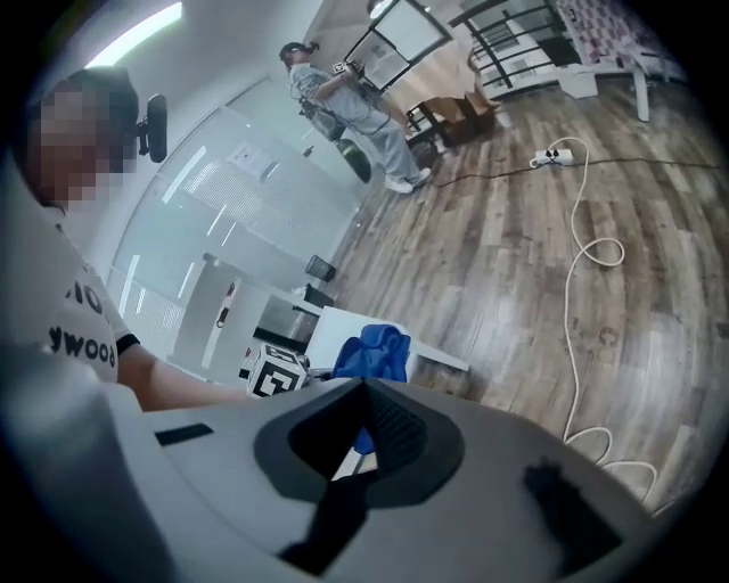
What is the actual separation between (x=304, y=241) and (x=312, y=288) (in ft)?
2.653

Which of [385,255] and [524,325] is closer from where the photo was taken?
[524,325]

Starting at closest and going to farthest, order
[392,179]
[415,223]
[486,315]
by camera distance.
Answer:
1. [486,315]
2. [415,223]
3. [392,179]

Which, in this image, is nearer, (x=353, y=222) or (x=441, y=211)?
(x=441, y=211)

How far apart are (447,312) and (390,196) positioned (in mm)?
1483

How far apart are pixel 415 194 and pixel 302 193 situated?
1354 mm

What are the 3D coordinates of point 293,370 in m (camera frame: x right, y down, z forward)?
(-0.098, 0.103, 0.205)

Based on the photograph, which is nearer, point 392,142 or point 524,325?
point 524,325

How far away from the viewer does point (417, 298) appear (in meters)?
0.862

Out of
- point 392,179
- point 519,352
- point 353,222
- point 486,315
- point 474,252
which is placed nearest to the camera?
point 519,352

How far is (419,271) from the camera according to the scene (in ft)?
3.050

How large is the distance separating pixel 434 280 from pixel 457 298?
0.167 meters

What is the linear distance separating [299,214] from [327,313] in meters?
1.768

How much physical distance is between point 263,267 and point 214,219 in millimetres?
744

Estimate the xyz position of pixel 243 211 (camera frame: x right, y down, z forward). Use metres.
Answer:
(-1.331, -0.876, 1.503)

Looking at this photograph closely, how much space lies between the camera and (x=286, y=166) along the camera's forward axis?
167.6 cm

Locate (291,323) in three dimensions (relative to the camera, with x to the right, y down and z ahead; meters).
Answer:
(-0.923, 0.376, 1.956)

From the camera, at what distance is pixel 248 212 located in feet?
5.050

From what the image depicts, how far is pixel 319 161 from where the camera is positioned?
1889mm

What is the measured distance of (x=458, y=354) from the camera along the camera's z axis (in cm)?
59.4

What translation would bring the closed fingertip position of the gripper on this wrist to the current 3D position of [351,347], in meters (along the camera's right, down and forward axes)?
(-0.023, 0.049, 0.201)

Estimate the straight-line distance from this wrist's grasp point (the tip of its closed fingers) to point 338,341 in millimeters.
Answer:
358

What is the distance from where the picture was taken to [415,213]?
1197 millimetres

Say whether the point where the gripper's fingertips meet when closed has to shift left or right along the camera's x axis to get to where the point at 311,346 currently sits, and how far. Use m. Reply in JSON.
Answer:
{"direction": "left", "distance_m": 0.182}

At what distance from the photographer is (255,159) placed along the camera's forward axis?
146.5cm

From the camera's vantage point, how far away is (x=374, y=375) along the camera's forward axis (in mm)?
271

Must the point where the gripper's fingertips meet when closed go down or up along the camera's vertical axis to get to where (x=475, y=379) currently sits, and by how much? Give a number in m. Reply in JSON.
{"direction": "down", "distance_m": 0.250}
